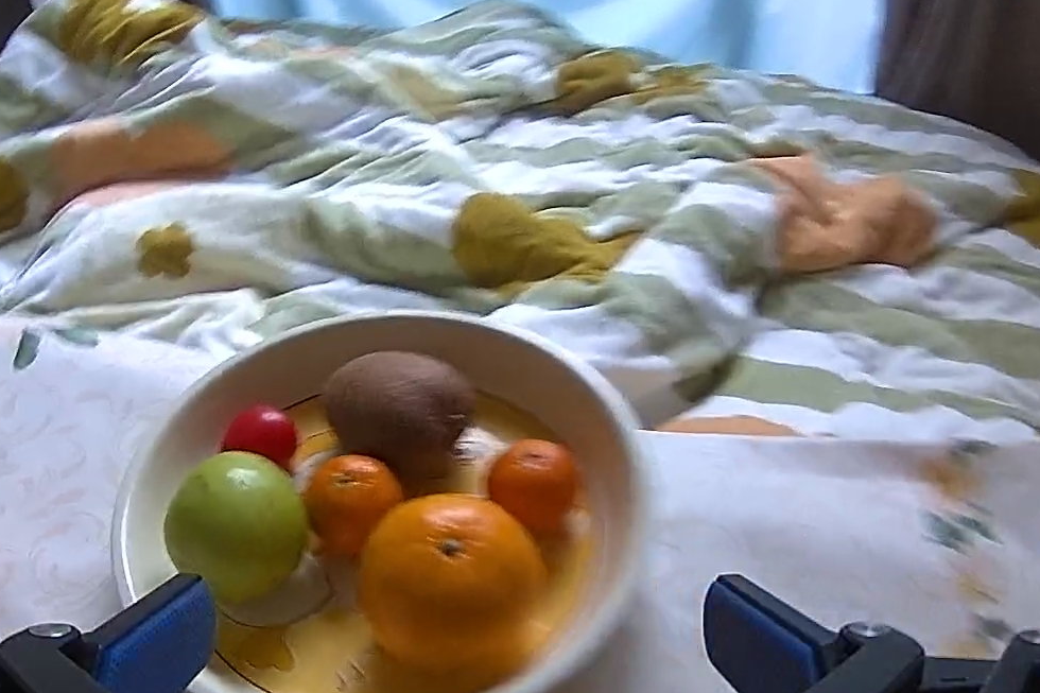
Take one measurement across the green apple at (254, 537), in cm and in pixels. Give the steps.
Real size ≈ 4.6 cm
Endpoints: (183, 483), (294, 568)
Size in pixels = √((294 − 183)² + (568 − 483)²) = 140 px
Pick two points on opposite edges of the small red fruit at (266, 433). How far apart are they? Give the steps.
Real size ≈ 2.9 cm
Endpoints: (230, 423), (298, 443)
Size in pixels = √((298 − 230)² + (443 − 423)²) = 71 px
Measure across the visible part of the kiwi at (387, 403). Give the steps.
Real size ≈ 5.5 cm
Endpoints: (331, 377), (459, 437)
Size in pixels = √((459 − 331)² + (437 − 377)²) = 141 px
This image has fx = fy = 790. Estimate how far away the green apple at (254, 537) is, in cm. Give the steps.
Distance = focal length × real size / size in pixels = 790 × 4.6 / 140 = 26.0 cm
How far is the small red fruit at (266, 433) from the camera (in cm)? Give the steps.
Distance = focal length × real size / size in pixels = 790 × 2.9 / 71 = 32.3 cm
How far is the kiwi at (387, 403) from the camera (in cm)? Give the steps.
Distance = focal length × real size / size in pixels = 790 × 5.5 / 141 = 30.8 cm
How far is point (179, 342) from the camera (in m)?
0.689
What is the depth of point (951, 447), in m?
0.305
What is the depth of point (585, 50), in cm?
109.6
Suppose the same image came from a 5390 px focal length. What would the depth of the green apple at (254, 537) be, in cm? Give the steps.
Distance = focal length × real size / size in pixels = 5390 × 4.6 / 140 = 177.1 cm
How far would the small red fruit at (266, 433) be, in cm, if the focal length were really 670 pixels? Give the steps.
Distance = focal length × real size / size in pixels = 670 × 2.9 / 71 = 27.4 cm
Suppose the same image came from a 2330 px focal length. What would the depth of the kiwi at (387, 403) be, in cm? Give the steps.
Distance = focal length × real size / size in pixels = 2330 × 5.5 / 141 = 90.9 cm
